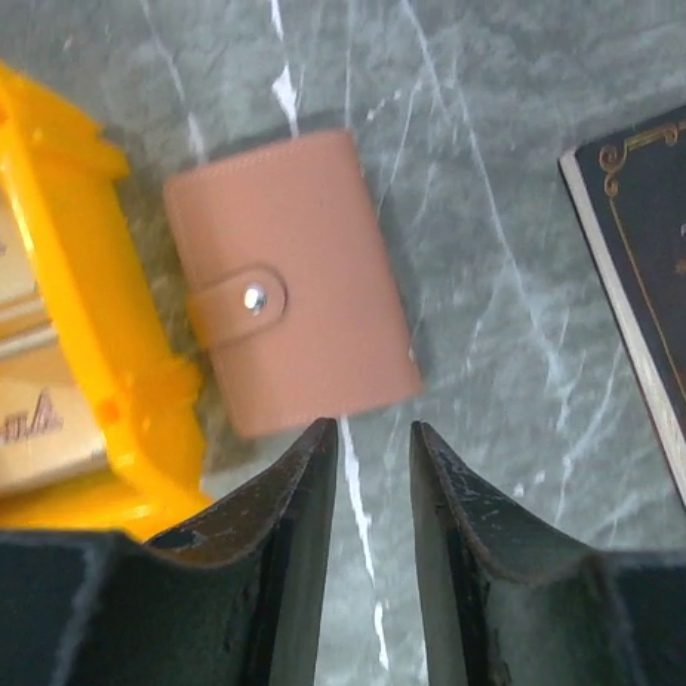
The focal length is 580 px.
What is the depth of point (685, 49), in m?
0.23
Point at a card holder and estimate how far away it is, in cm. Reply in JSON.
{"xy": [295, 307], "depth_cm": 21.9}
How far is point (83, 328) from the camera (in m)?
0.17
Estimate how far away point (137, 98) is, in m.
0.23
